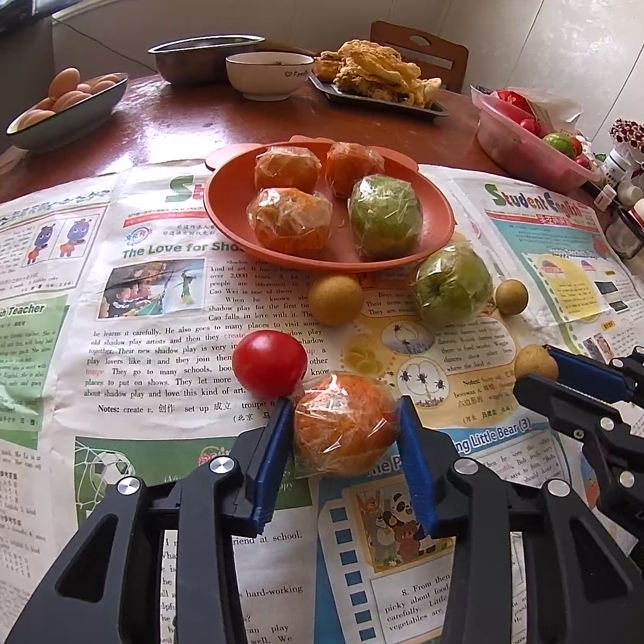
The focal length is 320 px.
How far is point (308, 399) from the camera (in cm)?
10.7
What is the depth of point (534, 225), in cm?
27.5
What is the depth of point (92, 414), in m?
0.108
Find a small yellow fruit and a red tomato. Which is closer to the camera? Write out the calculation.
Small yellow fruit: pixel (335, 297), depth ~ 14.3 cm
Red tomato: pixel (269, 360), depth ~ 11.8 cm
Compare the depths: 11.8 < 14.3
Closer: red tomato
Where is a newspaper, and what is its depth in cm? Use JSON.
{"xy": [90, 309], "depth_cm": 13.3}
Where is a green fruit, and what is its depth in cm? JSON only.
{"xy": [559, 141], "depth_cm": 28.4}
